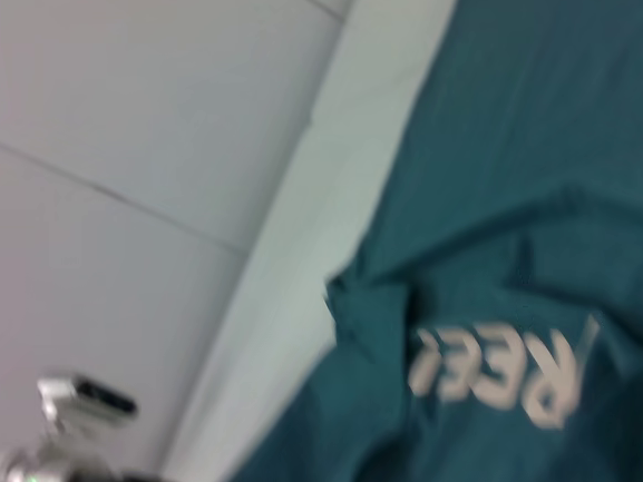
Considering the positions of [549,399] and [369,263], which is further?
[369,263]

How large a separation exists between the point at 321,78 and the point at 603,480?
852mm

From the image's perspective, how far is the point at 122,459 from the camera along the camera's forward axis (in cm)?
93.9

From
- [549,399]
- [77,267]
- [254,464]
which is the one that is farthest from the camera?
[77,267]

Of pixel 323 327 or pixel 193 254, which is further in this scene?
pixel 193 254

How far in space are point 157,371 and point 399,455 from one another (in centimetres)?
58.9

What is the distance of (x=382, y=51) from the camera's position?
2.780ft

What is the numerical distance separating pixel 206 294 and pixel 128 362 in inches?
5.58

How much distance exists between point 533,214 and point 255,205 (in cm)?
64.1

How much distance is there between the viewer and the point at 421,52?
2.418ft

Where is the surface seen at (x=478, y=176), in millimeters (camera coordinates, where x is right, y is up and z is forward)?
(120, 49, 517)

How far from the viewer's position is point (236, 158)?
3.294ft

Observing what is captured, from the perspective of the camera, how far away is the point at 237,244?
1007 mm

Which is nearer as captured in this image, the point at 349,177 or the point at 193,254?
the point at 349,177

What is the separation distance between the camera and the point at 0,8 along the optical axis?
0.875 meters

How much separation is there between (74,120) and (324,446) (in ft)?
1.981

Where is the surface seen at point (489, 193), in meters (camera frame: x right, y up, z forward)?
(0.123, 0.035, 0.494)

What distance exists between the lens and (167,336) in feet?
3.169

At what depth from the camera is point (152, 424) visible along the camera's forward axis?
3.134ft

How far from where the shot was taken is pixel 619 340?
0.310 meters

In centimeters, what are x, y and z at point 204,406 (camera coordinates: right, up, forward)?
(-15.0, -21.3, 86.8)

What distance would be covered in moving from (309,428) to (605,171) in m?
0.308

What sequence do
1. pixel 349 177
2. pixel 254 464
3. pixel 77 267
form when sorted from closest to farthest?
pixel 254 464
pixel 349 177
pixel 77 267
